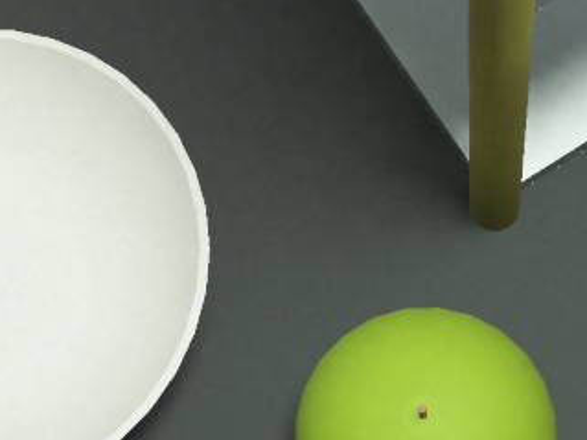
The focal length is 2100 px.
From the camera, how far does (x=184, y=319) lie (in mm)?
673

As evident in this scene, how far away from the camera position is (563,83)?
71.7cm

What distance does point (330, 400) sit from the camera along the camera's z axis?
2.087ft

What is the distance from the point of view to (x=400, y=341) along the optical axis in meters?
0.64

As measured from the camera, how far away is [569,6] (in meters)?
0.72

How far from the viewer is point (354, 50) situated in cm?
73.7

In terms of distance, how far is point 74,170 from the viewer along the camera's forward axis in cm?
72.3

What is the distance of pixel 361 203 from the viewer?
721 mm
